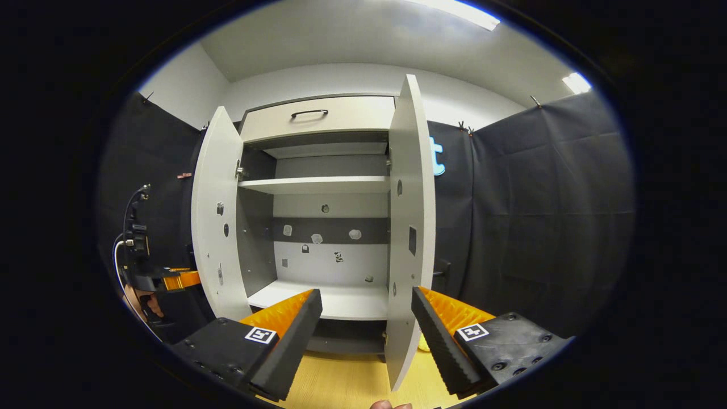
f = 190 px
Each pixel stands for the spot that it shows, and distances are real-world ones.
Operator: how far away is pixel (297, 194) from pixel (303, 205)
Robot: approx 6.0 cm
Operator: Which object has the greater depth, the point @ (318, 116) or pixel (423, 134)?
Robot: The point @ (318, 116).
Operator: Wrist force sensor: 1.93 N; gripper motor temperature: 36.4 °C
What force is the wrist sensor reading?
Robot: The wrist force sensor is reading 1.93 N.
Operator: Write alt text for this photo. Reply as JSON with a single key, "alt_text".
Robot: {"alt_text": "Fisheye view past two gripper jaws towards a white cabinet with its doors open and its shelves empty, with dark curtains on either side."}
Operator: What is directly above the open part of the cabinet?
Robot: a closed front panel with a dark handle
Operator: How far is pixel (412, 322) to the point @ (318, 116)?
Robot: The distance is about 57.9 cm.
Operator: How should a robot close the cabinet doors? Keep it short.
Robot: Push each door gently inward, keeping the gripper clear.
